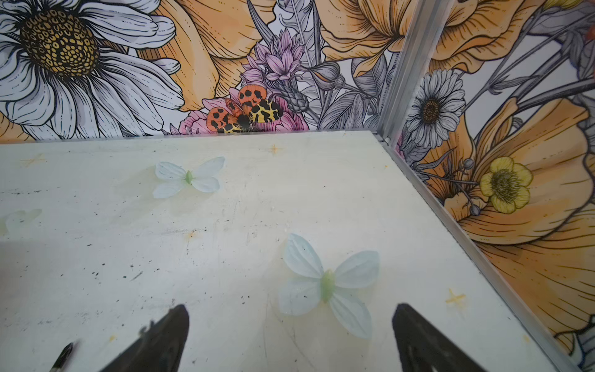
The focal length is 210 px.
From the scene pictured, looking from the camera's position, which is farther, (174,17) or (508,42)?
(174,17)

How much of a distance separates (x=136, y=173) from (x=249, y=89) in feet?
0.755

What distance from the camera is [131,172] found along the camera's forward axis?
31.1 centimetres

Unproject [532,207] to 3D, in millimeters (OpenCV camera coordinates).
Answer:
(270, 14, 234)

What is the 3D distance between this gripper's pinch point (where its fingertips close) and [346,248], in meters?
0.154

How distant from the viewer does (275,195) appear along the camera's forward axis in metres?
0.288

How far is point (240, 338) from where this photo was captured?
0.173 metres

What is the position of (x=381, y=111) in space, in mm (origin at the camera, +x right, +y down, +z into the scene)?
(192, -167, 447)

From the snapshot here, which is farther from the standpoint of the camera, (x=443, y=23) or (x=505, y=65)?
(x=443, y=23)

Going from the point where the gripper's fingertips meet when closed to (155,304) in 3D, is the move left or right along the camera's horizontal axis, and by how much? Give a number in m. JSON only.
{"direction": "left", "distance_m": 0.123}

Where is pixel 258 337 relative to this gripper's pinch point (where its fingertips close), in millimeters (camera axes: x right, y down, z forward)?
(-27, 61, 79)

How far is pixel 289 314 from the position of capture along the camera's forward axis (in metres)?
0.186

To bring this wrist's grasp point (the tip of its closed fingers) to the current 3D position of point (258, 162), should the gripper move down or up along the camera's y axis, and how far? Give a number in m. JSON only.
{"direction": "up", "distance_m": 0.098}

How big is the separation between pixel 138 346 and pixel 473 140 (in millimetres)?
402

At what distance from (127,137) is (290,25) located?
0.370 metres

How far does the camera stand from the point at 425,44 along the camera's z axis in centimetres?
35.1

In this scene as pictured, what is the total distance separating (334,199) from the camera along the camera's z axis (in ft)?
0.937

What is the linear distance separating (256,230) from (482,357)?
0.230 meters

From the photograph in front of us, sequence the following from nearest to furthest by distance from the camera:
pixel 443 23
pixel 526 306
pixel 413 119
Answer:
1. pixel 526 306
2. pixel 443 23
3. pixel 413 119

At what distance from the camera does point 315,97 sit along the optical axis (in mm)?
414

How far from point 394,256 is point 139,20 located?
46.1 cm

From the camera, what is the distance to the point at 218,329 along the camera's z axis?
0.579 feet

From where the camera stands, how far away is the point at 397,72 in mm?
397

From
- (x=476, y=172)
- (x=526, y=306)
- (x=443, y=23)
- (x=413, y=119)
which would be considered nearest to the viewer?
(x=526, y=306)

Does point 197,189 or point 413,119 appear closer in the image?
point 197,189

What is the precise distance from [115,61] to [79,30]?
0.047 meters

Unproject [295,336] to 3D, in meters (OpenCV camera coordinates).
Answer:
(0.003, 0.112, 0.175)
